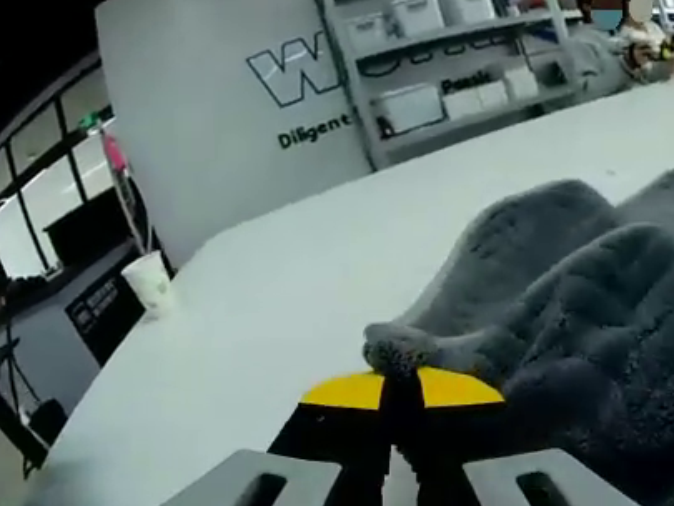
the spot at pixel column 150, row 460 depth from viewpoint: 0.21 meters.
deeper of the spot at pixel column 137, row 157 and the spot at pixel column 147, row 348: The spot at pixel column 137, row 157.
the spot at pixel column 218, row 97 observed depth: 2.27 meters.
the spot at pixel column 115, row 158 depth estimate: 2.04 meters.
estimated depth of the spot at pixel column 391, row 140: 1.98 meters.
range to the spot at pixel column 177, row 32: 2.02 meters.
